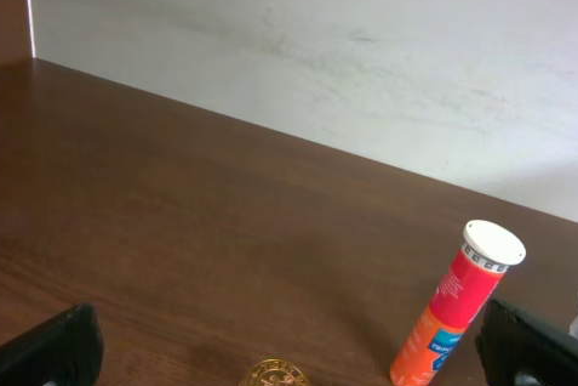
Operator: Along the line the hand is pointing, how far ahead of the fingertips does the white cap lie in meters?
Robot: roughly 0.107 m
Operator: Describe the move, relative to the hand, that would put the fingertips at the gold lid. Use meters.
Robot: left 0.012 m, down 0.161 m, forward 0.105 m
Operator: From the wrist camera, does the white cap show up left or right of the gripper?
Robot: right
